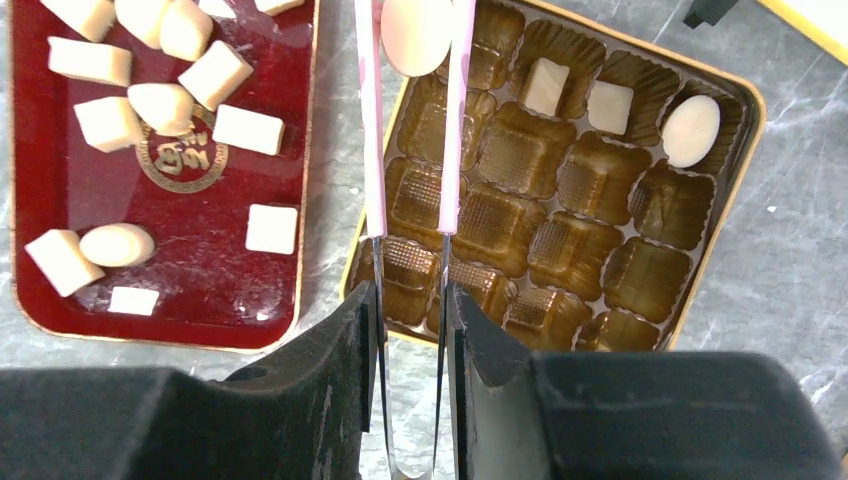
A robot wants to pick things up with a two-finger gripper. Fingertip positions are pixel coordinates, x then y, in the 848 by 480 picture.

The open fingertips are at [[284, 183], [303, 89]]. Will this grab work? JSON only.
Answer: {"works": false, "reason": "blocked"}

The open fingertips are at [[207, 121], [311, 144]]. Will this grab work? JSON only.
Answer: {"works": false, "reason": "blocked"}

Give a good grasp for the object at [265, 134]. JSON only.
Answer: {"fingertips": [[248, 167], [262, 96]]}

